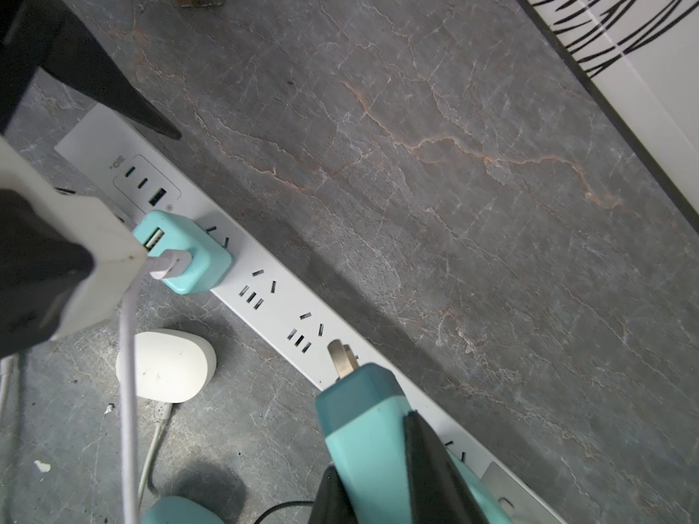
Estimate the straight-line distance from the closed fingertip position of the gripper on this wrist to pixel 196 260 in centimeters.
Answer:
12.1

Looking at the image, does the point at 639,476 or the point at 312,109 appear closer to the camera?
the point at 312,109

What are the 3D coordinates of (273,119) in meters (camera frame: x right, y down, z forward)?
(-0.056, -0.098, 0.215)

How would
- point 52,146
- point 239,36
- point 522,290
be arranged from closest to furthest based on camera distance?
point 52,146
point 239,36
point 522,290

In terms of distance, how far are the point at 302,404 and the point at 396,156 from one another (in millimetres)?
197

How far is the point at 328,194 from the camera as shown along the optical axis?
22.6 cm

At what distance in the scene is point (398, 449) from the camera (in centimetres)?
7.6

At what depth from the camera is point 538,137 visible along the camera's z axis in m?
0.281

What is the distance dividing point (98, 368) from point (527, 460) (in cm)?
35.5

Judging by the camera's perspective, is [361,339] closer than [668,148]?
Yes

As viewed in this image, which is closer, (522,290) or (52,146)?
(52,146)

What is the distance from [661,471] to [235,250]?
1.451 feet

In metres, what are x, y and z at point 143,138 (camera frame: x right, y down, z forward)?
(-0.135, -0.076, 0.193)

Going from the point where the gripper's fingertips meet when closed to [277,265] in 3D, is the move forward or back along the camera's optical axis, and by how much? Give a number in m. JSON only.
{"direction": "forward", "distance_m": 0.108}

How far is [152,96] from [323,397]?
0.216 metres

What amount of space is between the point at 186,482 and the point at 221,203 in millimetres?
182

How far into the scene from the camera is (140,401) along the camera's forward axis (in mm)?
196

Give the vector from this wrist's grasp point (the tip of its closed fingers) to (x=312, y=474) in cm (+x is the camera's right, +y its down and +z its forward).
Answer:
(-3.0, 10.3, 13.3)

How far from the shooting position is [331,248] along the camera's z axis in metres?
0.227

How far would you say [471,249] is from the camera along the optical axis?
0.262 m

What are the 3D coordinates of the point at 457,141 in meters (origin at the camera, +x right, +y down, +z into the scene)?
(0.095, -0.099, 0.257)

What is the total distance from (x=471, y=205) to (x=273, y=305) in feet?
0.615

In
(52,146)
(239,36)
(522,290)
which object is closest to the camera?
(52,146)

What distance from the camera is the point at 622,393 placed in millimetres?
287

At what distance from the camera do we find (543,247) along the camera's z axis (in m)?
0.282

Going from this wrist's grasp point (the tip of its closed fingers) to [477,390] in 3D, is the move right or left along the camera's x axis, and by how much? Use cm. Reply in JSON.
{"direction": "right", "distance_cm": 11.5}

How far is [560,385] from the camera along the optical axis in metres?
0.284
